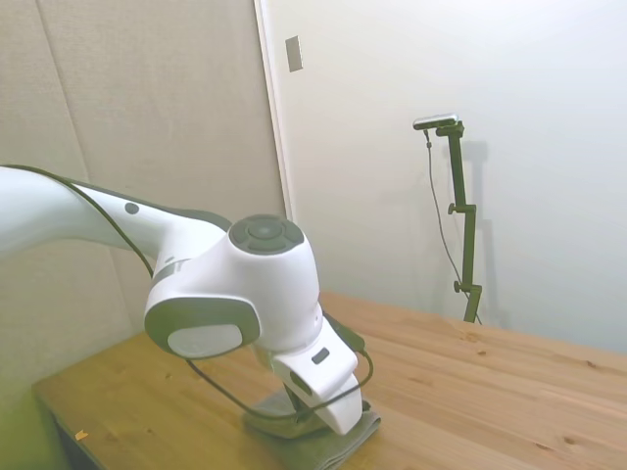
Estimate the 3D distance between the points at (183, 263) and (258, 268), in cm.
8.5
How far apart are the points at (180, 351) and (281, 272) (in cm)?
12.6
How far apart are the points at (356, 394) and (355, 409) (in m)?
0.02
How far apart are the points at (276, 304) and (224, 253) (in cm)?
7.0
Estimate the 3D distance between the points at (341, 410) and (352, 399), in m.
0.02
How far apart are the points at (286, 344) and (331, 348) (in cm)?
5.3
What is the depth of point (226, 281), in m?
0.36
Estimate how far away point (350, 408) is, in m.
0.43
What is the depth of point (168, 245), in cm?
42.7
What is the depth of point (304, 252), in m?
0.37
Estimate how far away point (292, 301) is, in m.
0.38
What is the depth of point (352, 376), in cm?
43.4
